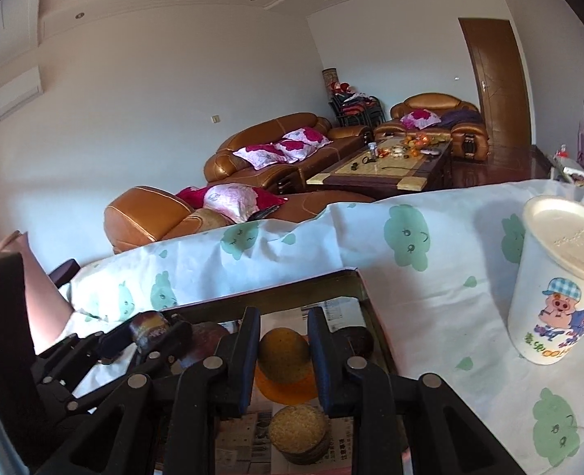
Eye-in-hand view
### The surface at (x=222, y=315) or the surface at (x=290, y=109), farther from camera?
The surface at (x=290, y=109).

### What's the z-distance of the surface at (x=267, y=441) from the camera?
0.126 metres.

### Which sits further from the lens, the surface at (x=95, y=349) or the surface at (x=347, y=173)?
The surface at (x=347, y=173).

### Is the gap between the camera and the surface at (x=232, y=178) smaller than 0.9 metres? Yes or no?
No.

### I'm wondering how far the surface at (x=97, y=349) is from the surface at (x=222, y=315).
0.122 metres.

